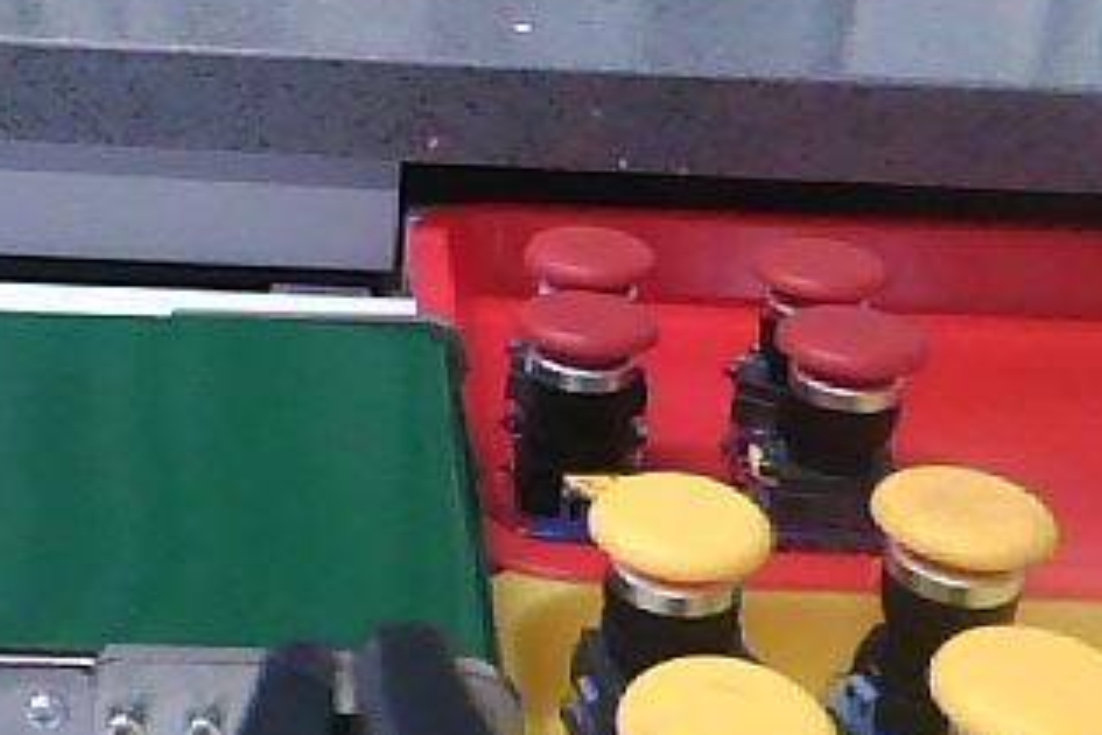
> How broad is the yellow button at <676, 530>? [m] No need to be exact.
roughly 0.04 m
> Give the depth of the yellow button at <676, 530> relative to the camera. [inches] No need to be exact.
Its depth is about 14 in.
